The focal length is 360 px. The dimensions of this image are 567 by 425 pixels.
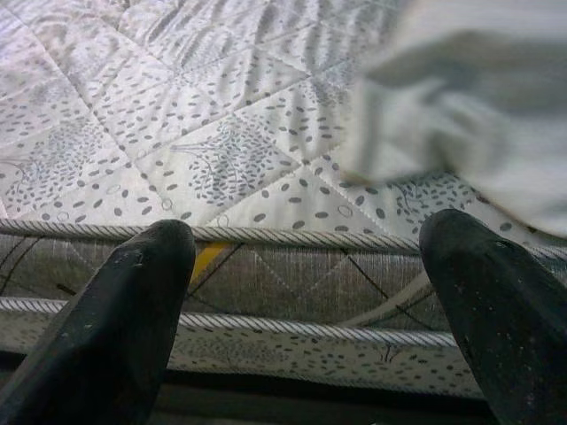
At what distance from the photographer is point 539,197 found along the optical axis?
0.197m

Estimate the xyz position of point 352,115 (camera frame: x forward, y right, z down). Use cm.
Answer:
(28.8, 5.3, -7.8)

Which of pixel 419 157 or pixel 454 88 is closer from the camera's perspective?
pixel 454 88

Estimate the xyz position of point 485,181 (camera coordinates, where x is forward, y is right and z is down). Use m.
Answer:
(0.224, 0.125, -0.019)

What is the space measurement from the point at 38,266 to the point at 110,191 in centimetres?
7.3

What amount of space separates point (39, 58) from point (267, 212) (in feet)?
1.318

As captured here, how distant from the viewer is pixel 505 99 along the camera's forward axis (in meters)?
0.197

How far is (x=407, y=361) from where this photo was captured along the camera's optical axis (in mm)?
286

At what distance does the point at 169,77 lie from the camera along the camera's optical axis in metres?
0.383

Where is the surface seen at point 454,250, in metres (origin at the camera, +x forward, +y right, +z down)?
(0.081, 0.038, 0.009)

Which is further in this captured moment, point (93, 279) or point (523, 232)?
point (523, 232)

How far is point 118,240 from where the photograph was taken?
24.5 centimetres

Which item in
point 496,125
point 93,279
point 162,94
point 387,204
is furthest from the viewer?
point 162,94

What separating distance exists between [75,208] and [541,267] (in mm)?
282

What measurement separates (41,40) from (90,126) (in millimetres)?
259

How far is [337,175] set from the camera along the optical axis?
263 mm

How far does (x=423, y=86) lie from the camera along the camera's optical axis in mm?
234

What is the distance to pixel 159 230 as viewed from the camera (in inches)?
3.49

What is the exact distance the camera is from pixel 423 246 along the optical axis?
0.325 feet

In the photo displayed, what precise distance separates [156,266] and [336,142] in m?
0.232

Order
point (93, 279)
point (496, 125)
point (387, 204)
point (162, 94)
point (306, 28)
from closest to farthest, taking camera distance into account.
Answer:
1. point (93, 279)
2. point (496, 125)
3. point (387, 204)
4. point (162, 94)
5. point (306, 28)

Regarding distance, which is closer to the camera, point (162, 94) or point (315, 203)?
point (315, 203)

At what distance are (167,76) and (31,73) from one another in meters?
0.176
